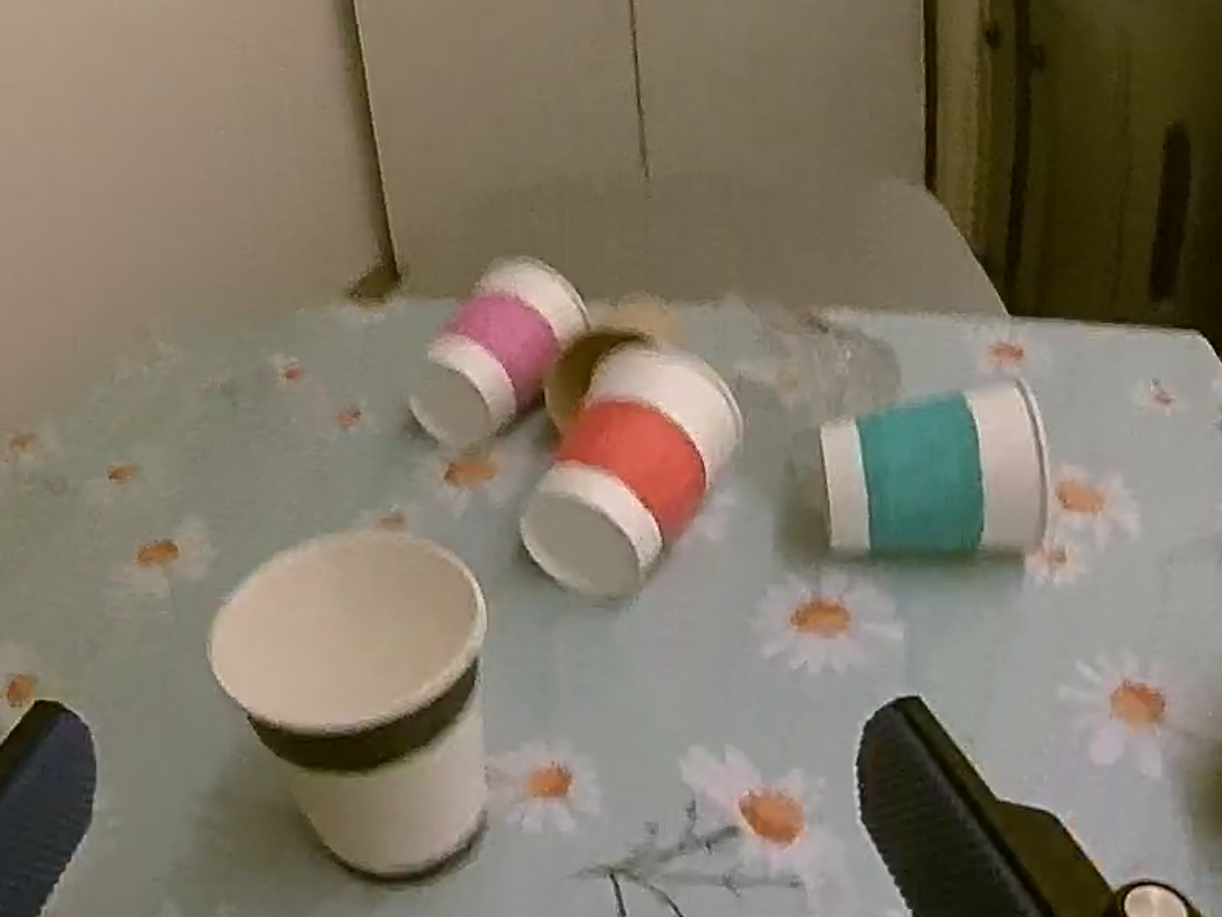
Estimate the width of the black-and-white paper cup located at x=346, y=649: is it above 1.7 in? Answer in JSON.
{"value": true}
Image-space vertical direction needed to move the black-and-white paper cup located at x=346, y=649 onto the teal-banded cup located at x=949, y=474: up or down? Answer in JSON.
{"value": "up"}
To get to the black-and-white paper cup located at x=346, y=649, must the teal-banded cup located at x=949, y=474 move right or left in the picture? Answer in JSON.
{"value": "left"}
